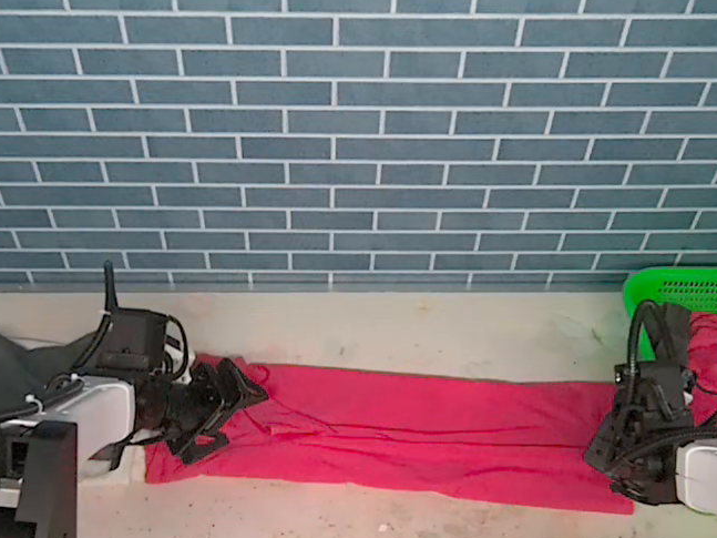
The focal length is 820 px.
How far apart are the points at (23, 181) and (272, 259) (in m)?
0.36
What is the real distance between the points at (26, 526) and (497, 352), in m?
0.77
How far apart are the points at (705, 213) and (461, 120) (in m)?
0.40
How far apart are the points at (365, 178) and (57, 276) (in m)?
0.51
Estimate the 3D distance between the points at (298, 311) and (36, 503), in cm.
69.5
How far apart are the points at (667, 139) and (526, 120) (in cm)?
19.4
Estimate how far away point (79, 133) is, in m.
1.06
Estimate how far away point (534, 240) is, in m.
1.21
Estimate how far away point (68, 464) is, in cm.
58.7
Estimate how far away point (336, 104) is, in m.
1.03
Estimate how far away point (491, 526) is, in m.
0.99
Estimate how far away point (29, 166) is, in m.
1.10
